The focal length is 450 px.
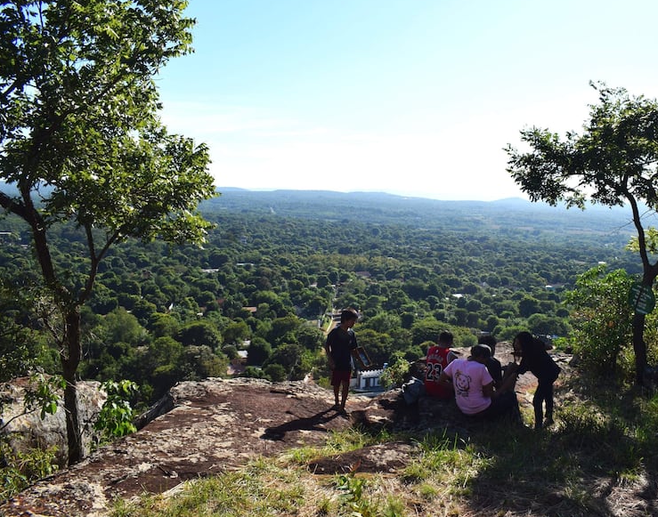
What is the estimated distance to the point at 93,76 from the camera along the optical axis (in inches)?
164

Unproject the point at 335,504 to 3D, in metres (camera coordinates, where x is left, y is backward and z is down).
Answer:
(-0.04, -3.20, 1.74)

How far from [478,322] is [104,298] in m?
40.9

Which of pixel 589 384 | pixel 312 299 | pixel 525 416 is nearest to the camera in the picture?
pixel 525 416

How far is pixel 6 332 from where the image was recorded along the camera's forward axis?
160 inches

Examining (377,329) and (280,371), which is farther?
(377,329)

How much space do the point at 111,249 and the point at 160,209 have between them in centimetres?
7766

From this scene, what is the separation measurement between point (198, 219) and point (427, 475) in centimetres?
341

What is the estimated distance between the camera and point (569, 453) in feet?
13.7

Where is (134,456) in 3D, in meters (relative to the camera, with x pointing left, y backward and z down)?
(1.76, -4.10, 1.80)

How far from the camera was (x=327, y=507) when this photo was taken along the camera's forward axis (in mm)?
3166

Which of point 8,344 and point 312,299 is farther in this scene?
point 312,299

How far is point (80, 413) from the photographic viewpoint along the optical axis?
4.98 metres

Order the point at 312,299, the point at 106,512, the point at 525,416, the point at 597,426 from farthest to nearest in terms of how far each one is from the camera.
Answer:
the point at 312,299 > the point at 525,416 > the point at 597,426 > the point at 106,512

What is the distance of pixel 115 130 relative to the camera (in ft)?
16.1

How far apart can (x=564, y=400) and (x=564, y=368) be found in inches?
74.1

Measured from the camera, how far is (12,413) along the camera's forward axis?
18.1 feet

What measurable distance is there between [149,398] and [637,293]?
84.1 feet

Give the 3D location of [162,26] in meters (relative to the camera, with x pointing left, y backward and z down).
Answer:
(1.78, -4.81, -2.49)

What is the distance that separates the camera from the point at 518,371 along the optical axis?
5.03 meters

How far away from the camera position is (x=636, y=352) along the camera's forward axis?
654 cm

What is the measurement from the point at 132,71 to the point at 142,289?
54938 mm

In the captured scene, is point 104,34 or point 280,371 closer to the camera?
point 104,34
